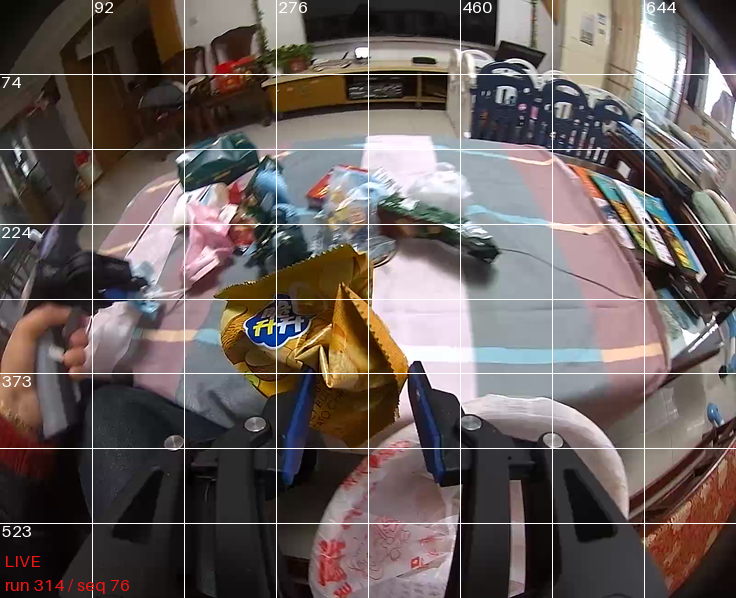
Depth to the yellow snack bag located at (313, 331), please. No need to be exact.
13 centimetres.

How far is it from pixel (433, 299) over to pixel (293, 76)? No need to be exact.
234 centimetres.

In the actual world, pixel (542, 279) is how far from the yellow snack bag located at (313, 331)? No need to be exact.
28 centimetres.

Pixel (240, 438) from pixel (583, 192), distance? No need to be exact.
57 centimetres.

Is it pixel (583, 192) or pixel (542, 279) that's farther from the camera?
Pixel (583, 192).

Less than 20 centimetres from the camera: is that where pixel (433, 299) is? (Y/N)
N.

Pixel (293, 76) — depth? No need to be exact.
168 centimetres.

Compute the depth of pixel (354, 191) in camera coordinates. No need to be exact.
31 centimetres.

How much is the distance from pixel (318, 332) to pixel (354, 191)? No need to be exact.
23 centimetres.

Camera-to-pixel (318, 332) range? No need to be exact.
13 centimetres.

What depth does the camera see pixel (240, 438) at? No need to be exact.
7 centimetres.

